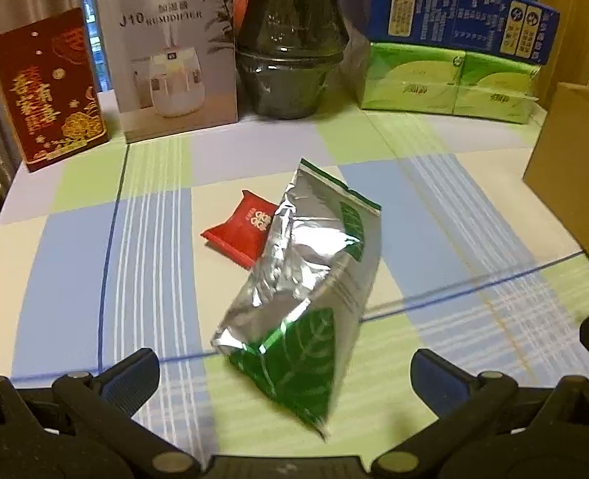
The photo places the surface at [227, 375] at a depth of 8.9 in.
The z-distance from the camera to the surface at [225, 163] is 14.8 in.
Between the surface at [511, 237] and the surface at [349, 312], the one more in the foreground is the surface at [349, 312].
